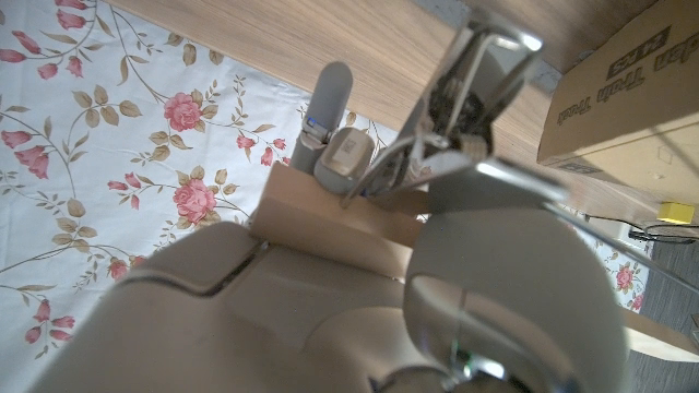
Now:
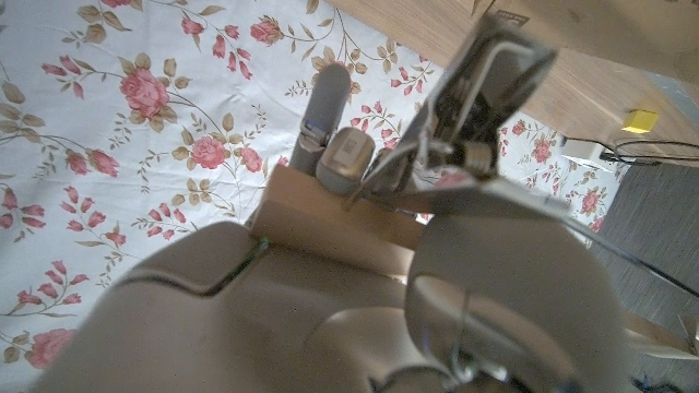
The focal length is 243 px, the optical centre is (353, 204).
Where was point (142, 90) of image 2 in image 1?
[193, 197]
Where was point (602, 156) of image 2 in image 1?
[630, 235]
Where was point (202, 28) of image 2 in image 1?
[254, 143]
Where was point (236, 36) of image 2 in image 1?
[283, 147]
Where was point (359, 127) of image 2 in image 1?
hidden
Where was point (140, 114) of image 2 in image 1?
[187, 219]
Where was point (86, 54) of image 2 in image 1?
[149, 170]
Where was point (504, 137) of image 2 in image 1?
hidden
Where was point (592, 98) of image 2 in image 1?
[621, 191]
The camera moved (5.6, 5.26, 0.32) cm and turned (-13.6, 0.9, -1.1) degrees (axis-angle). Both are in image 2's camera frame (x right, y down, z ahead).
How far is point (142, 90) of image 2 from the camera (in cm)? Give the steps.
In image 1: (193, 197)
Lens distortion: small, but non-square pixels can throw off triangulation
Depth by eye: about 35.3 cm
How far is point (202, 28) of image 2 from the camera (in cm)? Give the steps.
In image 1: (254, 143)
Lens distortion: small, but non-square pixels can throw off triangulation
Depth by eye: about 35.1 cm
